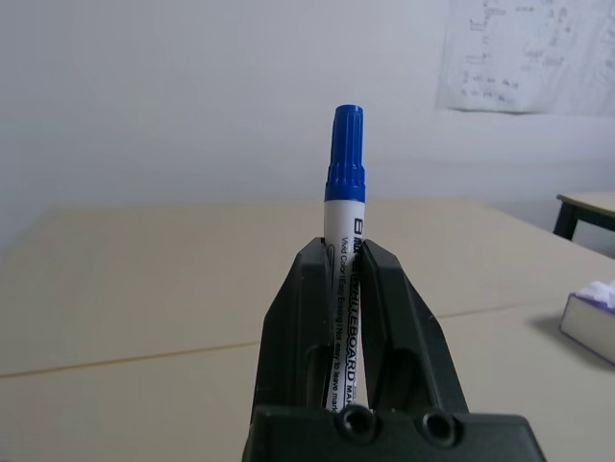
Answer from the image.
Taking depth into account, what's the distance between point [198, 394] and point [84, 305]?
[A] 7.2 centimeters
[B] 23.1 centimeters
[C] 12.9 centimeters
-> [B]
Which object, point [198, 394] or point [345, 80], has more distance to the camera?
[A] point [198, 394]
[B] point [345, 80]
-> [B]
Point [84, 305] vs point [499, 146], which is nearer the lens?
[A] point [499, 146]
[B] point [84, 305]
-> [B]
Hey, which is nearer the camera, point [357, 181] or point [580, 32]?
[A] point [580, 32]
[B] point [357, 181]
-> [B]
Report the depth value at point [237, 43].
[A] 42.2 centimeters
[B] 20.7 centimeters
[C] 86.1 centimeters
-> [C]
How far would I have to move to get from point [237, 43] to point [345, 80] in a straight line?
[A] 28.1 centimeters
[B] 49.7 centimeters
[C] 88.2 centimeters
-> [A]
